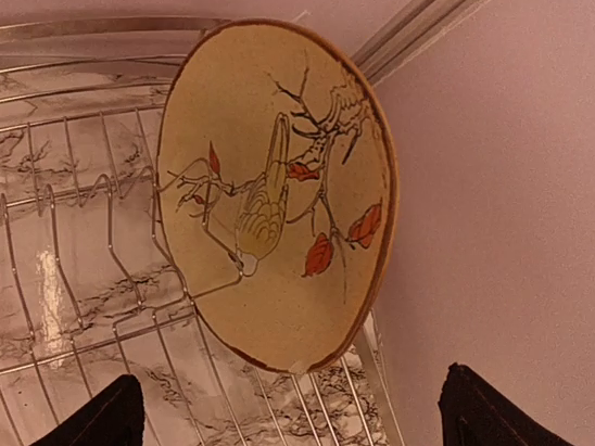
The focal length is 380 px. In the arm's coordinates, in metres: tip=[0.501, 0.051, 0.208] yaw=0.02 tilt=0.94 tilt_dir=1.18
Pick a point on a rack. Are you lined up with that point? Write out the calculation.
Rack: pixel (30, 109)
Spot straight below the gripper: (159, 365)
Offset right in the picture ≈ -0.139 m
Offset up in the picture ≈ 0.190 m
Picture right, in the arm's axes = (cos(yaw), sin(yaw)) = (cos(0.02), sin(0.02)) = (1.000, 0.020)
Picture up, in the arm's axes = (-sin(yaw), cos(yaw)) = (-0.020, 1.000)
Move = offset right * picture right + offset up * picture up = -0.139 * (1.000, 0.020) + 0.190 * (-0.020, 1.000) = (-0.143, 0.187) m
Goal = tip + move = (0.501, 0.051) + (-0.143, 0.187) = (0.358, 0.238) m
Length of the move = sqrt((-0.143)^2 + 0.187^2) = 0.235 m
Lined up (within 0.02 m)? 0.235 >= 0.02, so no
